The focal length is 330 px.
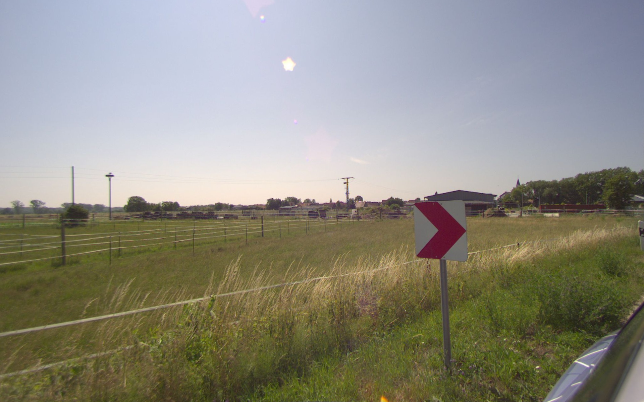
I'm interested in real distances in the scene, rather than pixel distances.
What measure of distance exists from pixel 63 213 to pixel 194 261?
4980 cm

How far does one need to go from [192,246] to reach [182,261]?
9314 mm

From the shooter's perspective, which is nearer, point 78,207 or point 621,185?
point 78,207

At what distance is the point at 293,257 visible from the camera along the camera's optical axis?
56.9 ft

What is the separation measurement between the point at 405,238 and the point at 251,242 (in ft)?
41.2

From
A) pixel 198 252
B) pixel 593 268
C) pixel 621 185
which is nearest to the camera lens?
pixel 593 268

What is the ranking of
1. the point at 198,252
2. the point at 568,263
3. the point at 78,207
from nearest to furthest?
the point at 568,263 < the point at 198,252 < the point at 78,207

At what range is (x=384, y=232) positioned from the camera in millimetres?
33621

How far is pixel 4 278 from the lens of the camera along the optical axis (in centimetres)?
1476

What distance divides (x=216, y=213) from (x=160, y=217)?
514 inches

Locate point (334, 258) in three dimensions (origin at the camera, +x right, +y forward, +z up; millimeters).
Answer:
(873, 17749, -3128)

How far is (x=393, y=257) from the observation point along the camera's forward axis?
15.4 m

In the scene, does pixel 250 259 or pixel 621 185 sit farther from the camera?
pixel 621 185

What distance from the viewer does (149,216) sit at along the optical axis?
7970 cm

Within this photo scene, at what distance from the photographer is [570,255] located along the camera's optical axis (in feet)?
30.7

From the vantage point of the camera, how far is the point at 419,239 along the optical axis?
25.7m

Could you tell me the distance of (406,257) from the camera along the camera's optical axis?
48.9ft

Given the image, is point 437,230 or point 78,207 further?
point 78,207

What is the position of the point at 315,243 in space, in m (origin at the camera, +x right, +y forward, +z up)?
(-0.14, 23.80, -3.19)

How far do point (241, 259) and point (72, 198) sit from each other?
53.4 meters

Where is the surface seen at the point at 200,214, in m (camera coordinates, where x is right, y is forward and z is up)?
(-27.55, 78.23, -3.84)

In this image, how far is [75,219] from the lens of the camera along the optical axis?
56113 millimetres

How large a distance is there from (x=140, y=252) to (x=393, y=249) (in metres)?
16.8
